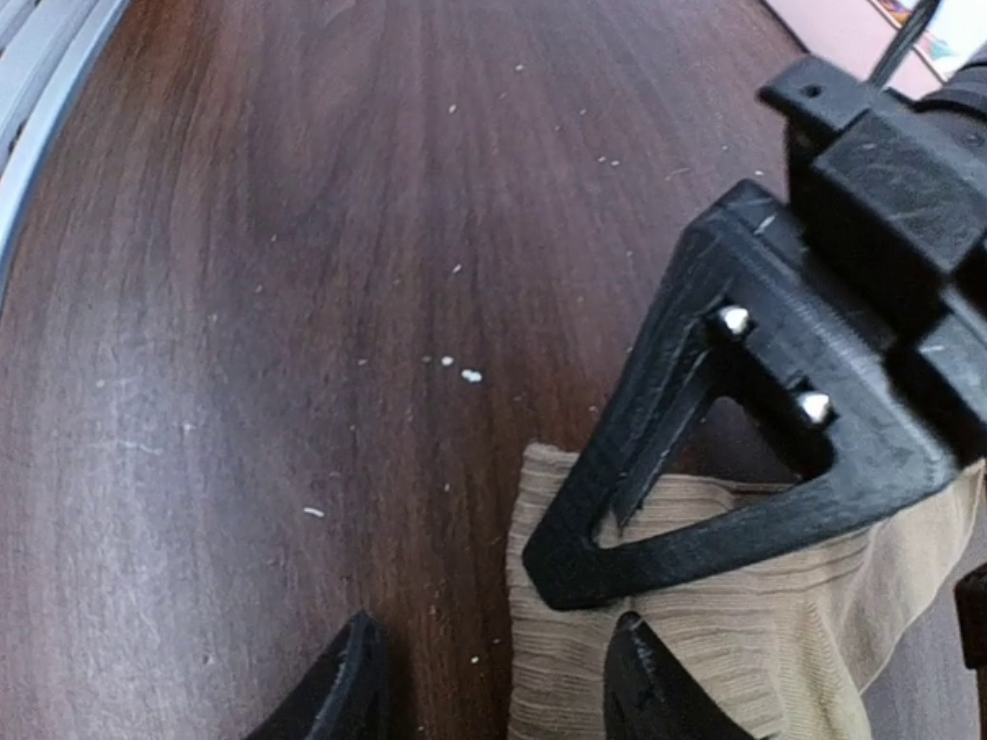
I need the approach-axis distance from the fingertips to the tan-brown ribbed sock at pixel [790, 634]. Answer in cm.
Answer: About 2.4 centimetres.
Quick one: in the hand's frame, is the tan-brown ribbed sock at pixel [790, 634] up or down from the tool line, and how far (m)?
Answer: 0.044 metres down.
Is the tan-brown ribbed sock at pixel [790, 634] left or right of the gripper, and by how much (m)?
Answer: 0.087 metres to the right.
